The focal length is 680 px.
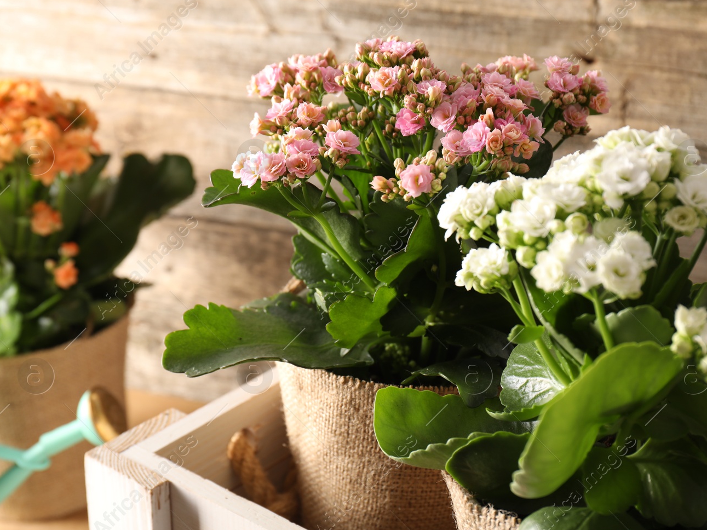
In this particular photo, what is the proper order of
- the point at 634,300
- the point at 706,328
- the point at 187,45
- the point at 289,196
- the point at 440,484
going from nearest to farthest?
the point at 706,328 → the point at 634,300 → the point at 289,196 → the point at 440,484 → the point at 187,45

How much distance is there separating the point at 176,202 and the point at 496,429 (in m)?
0.69

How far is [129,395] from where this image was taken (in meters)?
1.21

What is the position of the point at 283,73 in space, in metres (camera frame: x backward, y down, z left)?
(-0.51, -0.14, 0.05)

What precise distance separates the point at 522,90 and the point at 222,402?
1.27 ft

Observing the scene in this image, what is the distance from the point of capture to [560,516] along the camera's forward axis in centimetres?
36

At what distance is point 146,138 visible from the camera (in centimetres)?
110

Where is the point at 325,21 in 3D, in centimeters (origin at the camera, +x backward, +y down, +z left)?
(-92, -33, 4)

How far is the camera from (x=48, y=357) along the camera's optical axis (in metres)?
0.92

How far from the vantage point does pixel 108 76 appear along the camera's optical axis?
1089 mm

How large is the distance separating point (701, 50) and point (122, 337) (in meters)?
0.85

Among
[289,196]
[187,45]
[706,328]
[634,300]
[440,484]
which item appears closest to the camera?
[706,328]

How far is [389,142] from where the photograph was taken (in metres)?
0.55

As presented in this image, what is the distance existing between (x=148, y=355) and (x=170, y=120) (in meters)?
0.42

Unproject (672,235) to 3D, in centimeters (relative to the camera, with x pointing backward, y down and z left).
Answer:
(-35, -2, -16)

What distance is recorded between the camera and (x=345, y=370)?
1.75 feet

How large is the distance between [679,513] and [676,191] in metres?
0.17

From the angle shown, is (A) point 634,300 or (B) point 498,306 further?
(B) point 498,306

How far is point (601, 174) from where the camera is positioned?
328 mm

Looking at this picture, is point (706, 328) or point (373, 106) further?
point (373, 106)

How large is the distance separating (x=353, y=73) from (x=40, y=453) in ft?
1.70

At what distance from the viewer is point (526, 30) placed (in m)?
0.82

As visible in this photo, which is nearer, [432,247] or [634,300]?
[634,300]
